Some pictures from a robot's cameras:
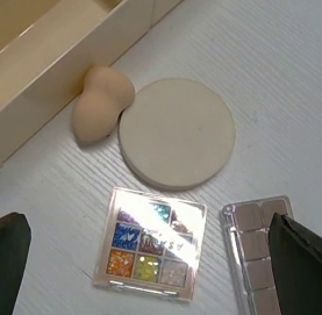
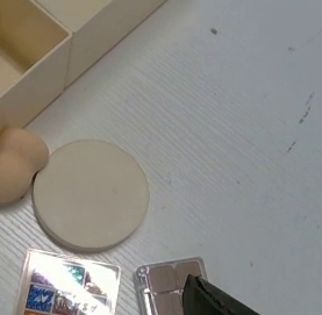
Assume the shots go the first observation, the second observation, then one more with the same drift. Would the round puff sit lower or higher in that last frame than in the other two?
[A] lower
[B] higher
A
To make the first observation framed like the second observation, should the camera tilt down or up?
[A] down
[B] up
B
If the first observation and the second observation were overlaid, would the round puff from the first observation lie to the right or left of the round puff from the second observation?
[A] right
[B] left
A
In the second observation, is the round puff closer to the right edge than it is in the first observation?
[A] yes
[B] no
B
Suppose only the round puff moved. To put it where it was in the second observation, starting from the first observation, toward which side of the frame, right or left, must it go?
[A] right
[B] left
B
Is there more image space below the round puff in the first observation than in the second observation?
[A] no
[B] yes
B
